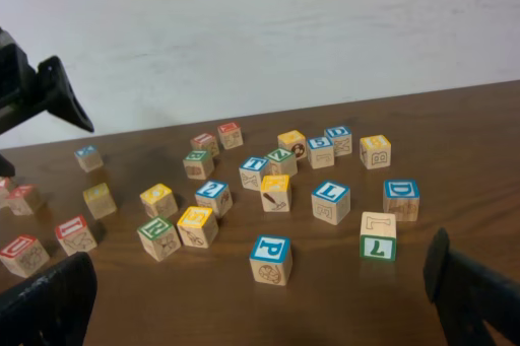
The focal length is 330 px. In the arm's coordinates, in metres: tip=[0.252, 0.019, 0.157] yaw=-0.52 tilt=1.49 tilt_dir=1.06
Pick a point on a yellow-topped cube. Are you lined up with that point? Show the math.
Yellow-topped cube: pixel (196, 223)
Where the gripper would land if lowered straight down: below the picture
Offset right in the picture ≈ -0.087 m
Offset up in the picture ≈ 0.196 m
Picture right, in the arm's axes = (cos(yaw), sin(yaw)) = (cos(-0.52), sin(-0.52)) = (0.868, -0.497)
Picture up, in the arm's axes = (-sin(yaw), cos(yaw)) = (0.497, 0.868)
Move = offset right · picture right + offset up · picture up = -0.087 · (0.868, -0.497) + 0.196 · (0.497, 0.868) = (0.022, 0.213) m
Target = tip + move = (0.252, 0.019) + (0.022, 0.213) = (0.274, 0.232) m
Distance to move = √(0.022² + 0.213²) = 0.214 m
Lined up (within 0.02 m)? 0.214 ≥ 0.02, so no
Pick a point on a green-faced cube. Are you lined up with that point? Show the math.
Green-faced cube: pixel (157, 233)
Where the gripper would land if lowered straight down: below the picture
Offset right in the picture ≈ -0.126 m
Offset up in the picture ≈ 0.187 m
Picture right, in the arm's axes = (cos(yaw), sin(yaw)) = (cos(-0.52), sin(-0.52)) = (0.868, -0.497)
Picture up, in the arm's axes = (-sin(yaw), cos(yaw)) = (0.497, 0.868)
Move = offset right · picture right + offset up · picture up = -0.126 · (0.868, -0.497) + 0.187 · (0.497, 0.868) = (-0.016, 0.225) m
Target = tip + move = (0.252, 0.019) + (-0.016, 0.225) = (0.236, 0.244) m
Distance to move = √((-0.016)² + 0.225²) = 0.226 m
Lined up (within 0.02 m)? 0.226 ≥ 0.02, so no
